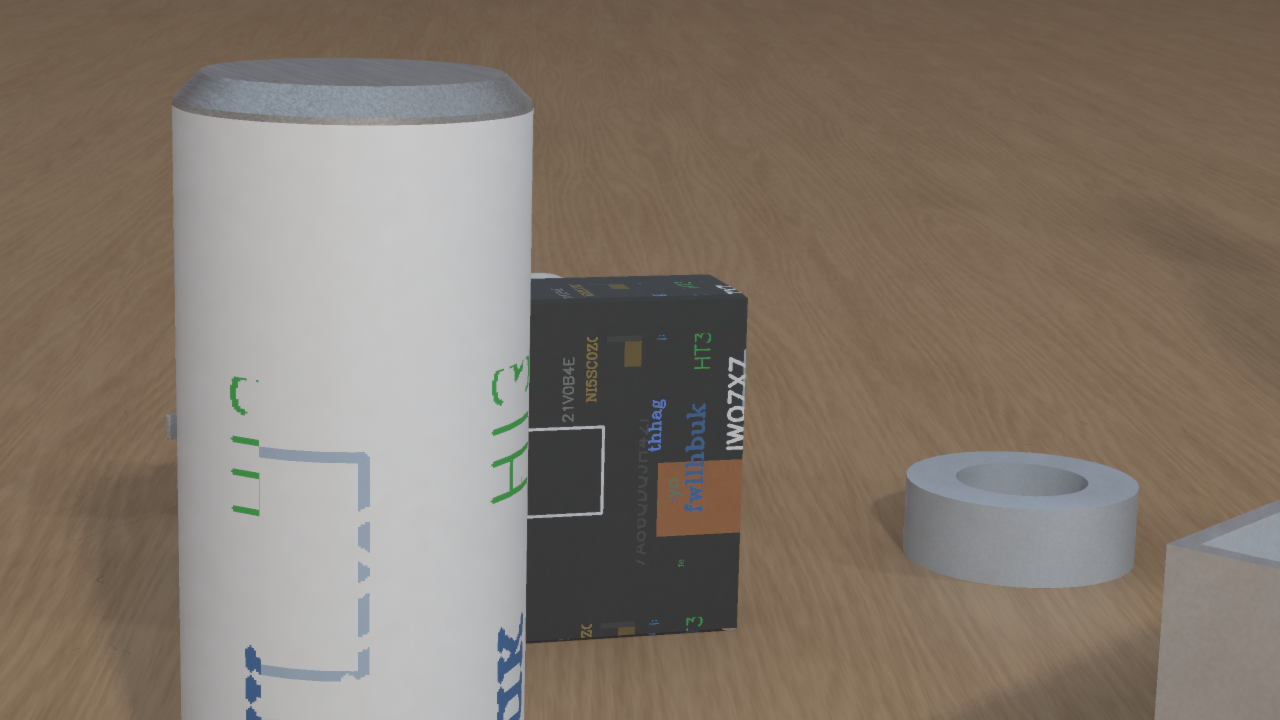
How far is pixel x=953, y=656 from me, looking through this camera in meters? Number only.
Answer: 0.523
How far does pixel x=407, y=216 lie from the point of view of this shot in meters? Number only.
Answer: 0.342
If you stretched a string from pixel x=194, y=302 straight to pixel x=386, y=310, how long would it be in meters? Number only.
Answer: 0.030
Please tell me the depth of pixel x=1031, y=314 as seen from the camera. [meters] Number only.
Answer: 0.915
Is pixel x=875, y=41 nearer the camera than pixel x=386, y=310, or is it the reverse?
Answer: pixel x=386, y=310
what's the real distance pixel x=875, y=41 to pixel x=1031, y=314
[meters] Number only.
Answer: 1.330
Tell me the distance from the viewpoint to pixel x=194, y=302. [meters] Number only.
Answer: 0.353
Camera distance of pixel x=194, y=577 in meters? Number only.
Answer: 0.362
